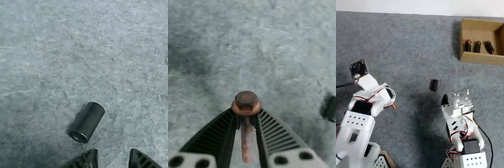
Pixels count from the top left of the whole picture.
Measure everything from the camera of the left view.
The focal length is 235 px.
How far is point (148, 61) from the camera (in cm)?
27.0
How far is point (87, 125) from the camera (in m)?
0.195
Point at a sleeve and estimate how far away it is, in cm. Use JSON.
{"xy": [87, 121], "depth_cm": 19.7}
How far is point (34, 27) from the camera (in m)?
0.284
